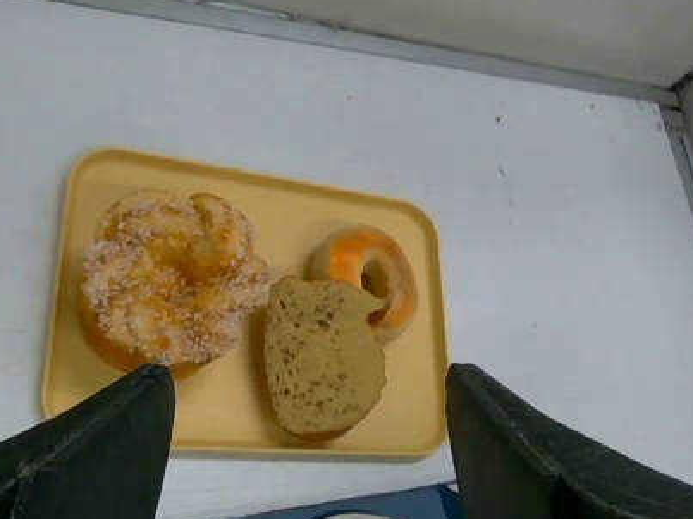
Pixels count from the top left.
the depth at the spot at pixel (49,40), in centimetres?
52.5 centimetres
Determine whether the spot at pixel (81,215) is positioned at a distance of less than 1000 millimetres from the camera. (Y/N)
Y
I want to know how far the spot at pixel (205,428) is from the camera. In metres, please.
0.458 metres
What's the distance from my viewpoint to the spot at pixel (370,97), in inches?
25.1 inches
